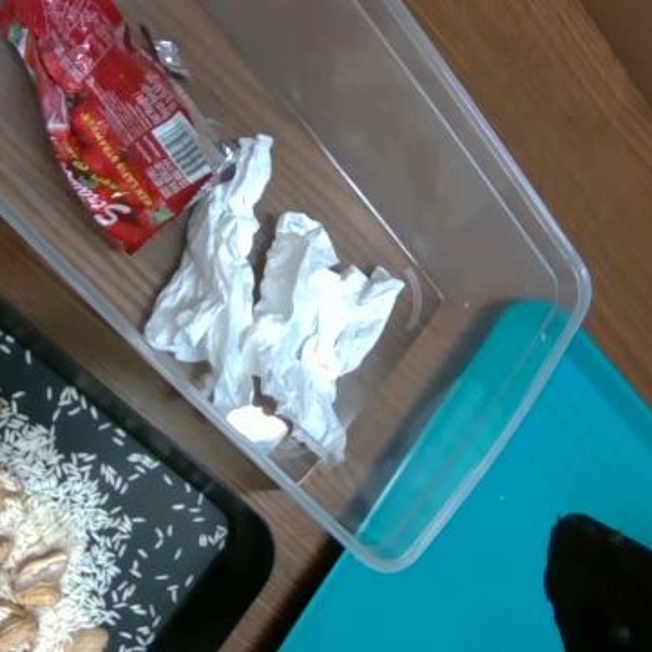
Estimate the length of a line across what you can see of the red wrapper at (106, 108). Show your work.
Physical span ≈ 6.2 cm
Endpoints: (51, 134), (170, 80)
Apparent span = √((170 − 51)² + (134 − 80)²) = 131 px
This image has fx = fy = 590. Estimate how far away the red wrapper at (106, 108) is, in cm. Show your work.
Depth = focal length × physical span ÷ apparent span = 590 × 6.2 ÷ 131 = 27.9 cm
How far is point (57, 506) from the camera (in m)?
0.285
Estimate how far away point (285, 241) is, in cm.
31.6
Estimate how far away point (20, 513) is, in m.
0.276
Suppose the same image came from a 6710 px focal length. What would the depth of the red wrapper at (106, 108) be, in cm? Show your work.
Depth = focal length × physical span ÷ apparent span = 6710 × 6.2 ÷ 131 = 317.6 cm
